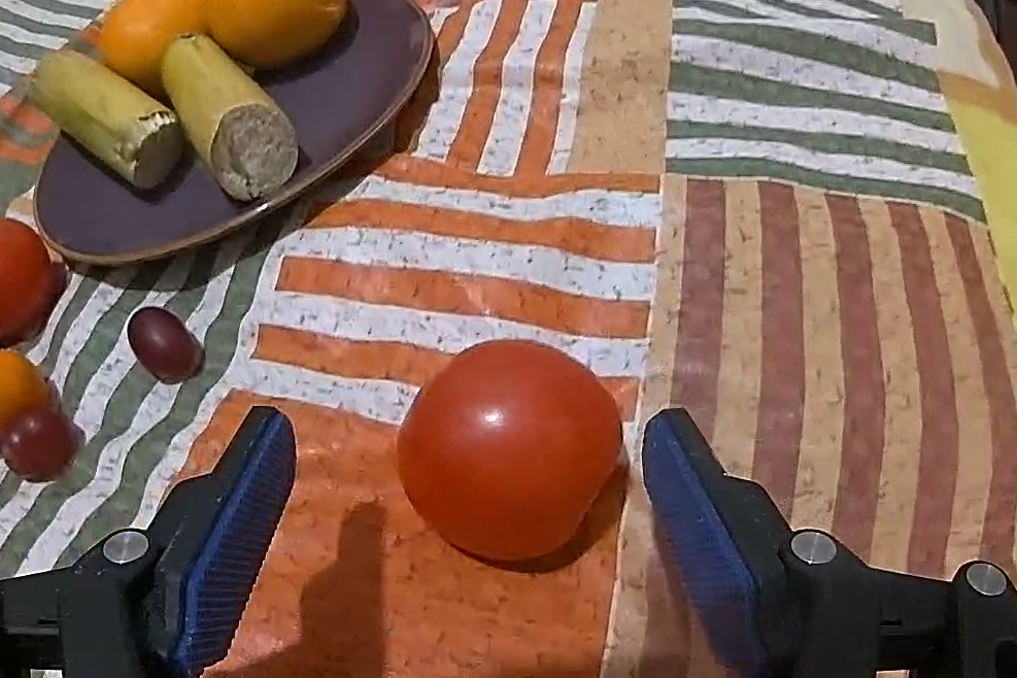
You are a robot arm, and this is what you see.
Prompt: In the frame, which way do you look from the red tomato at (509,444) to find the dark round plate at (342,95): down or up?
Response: Up.

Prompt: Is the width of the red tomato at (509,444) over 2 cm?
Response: Yes.

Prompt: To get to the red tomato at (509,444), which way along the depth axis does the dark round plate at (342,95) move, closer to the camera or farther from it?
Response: Closer.

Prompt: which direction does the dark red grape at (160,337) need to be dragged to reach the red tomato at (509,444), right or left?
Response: Right.

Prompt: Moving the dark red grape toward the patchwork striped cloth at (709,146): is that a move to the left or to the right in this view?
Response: Right.

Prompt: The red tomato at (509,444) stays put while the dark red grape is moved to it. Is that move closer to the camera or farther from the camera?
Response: Closer.

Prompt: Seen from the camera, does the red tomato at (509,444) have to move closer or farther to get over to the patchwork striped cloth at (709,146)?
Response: Farther.

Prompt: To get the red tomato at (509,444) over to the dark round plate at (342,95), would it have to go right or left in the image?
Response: Left.

